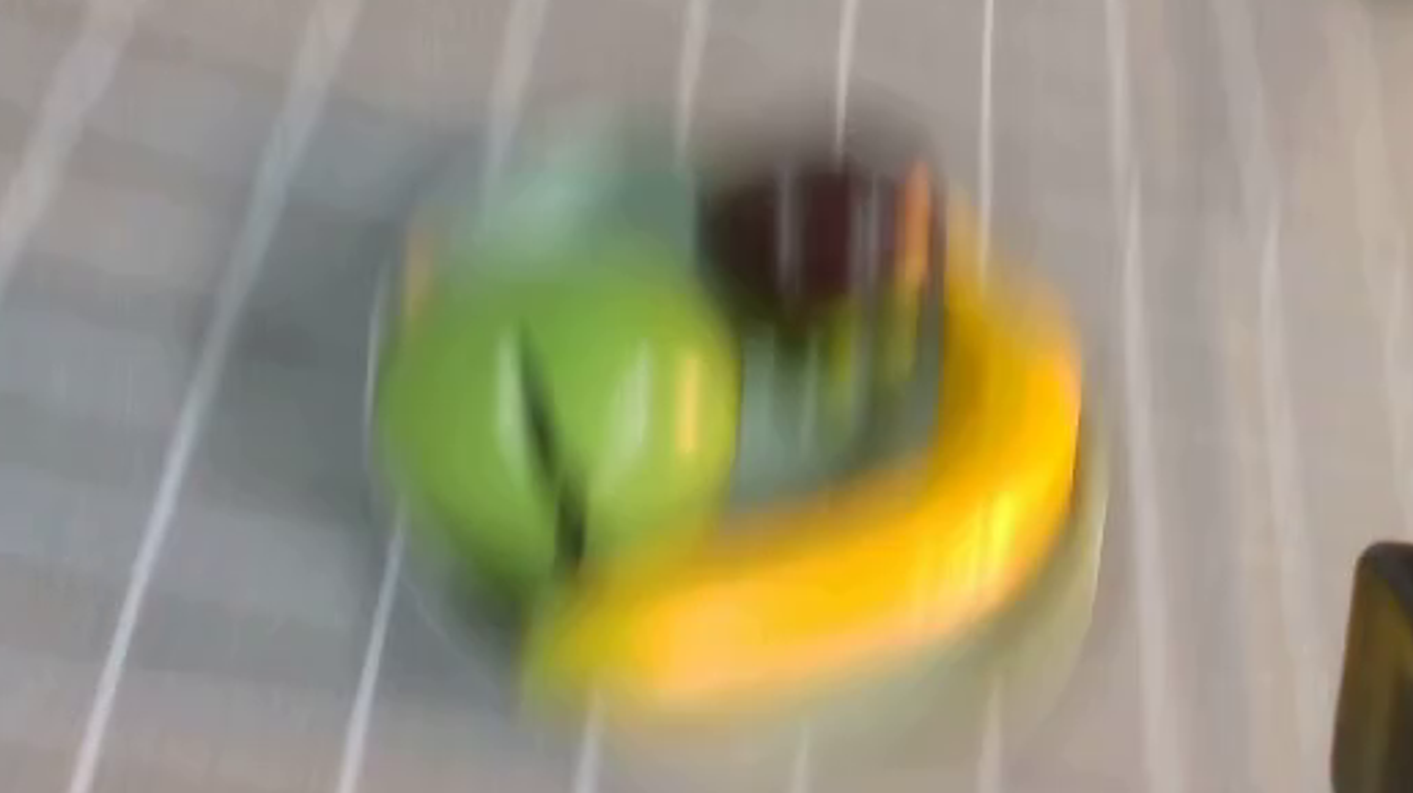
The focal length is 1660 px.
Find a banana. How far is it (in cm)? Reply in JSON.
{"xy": [827, 588], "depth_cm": 34.5}
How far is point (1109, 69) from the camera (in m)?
0.601
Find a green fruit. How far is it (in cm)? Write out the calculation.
Pixel: (561, 401)
Endpoints: (392, 475), (732, 343)
Size in pixels = sqrt((732 - 392)^2 + (475 - 343)^2) = 365 px
True size ≈ 8.0 cm
Depth = focal length * true size / size in pixels = 1660 * 8.0 / 365 = 36.4 cm
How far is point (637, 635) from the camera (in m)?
0.332
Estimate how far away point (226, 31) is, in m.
0.446
